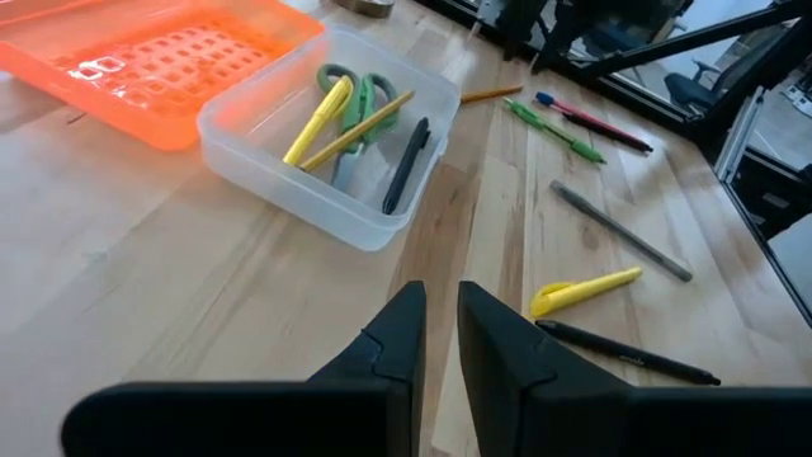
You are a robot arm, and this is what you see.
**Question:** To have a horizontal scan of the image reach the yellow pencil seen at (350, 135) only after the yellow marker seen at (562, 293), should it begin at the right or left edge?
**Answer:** Right

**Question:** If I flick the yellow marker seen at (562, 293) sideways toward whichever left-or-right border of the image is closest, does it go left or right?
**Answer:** Right

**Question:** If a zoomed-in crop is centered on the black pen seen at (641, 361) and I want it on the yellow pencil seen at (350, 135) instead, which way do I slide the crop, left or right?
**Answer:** Left

